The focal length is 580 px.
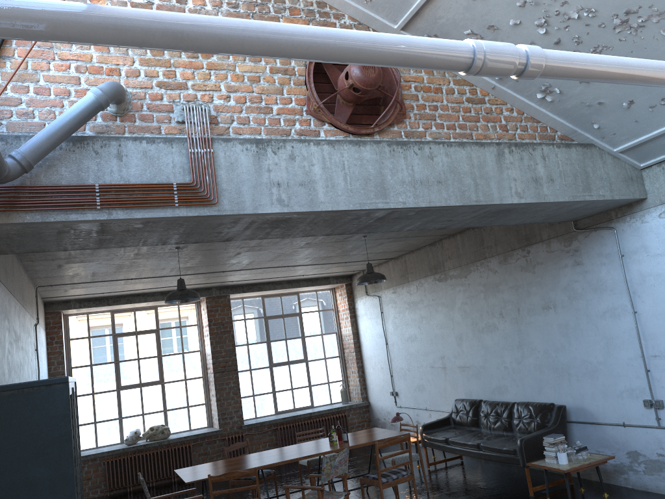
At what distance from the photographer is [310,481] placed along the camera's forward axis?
351 inches

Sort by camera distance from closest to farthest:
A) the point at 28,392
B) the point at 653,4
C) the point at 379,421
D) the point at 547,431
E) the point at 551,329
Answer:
the point at 28,392
the point at 653,4
the point at 547,431
the point at 551,329
the point at 379,421

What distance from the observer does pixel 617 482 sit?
7.37 m

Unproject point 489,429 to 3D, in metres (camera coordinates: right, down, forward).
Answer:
(2.45, 2.81, 8.97)

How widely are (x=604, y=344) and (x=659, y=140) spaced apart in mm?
2680

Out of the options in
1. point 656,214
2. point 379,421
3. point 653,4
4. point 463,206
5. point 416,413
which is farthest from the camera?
point 379,421

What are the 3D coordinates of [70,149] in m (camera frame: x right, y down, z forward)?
(-1.98, -0.76, 4.36)

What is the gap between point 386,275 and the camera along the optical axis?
12.6 metres

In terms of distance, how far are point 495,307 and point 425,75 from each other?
184 inches

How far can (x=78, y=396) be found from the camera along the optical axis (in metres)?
12.2

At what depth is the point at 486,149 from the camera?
593 cm

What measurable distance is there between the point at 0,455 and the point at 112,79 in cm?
292

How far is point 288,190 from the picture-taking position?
196 inches

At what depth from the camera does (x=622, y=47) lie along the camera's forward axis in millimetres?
5198

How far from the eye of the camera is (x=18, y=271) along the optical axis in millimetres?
7198

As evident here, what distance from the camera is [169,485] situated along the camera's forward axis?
37.5ft

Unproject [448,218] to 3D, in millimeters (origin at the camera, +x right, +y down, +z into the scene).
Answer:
(1259, -335, 6253)

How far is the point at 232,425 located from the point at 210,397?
915mm

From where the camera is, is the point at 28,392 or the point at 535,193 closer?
the point at 28,392

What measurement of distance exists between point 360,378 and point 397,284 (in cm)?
297

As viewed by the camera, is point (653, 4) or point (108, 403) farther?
point (108, 403)

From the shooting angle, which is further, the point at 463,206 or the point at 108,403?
the point at 108,403

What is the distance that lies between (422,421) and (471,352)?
2399 mm
